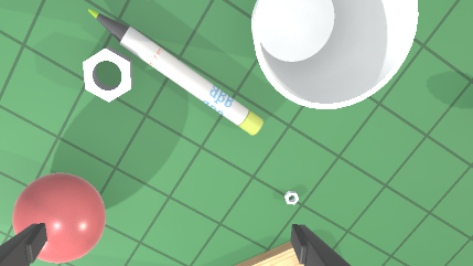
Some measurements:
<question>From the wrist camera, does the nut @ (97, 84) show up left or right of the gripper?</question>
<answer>left</answer>
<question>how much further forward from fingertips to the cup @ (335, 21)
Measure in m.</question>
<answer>0.172</answer>
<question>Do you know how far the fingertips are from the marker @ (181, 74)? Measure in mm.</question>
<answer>164</answer>
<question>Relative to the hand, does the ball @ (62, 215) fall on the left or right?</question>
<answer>left</answer>
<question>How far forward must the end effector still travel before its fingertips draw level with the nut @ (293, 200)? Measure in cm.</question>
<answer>17.5</answer>
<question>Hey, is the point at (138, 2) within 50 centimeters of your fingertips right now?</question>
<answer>yes</answer>
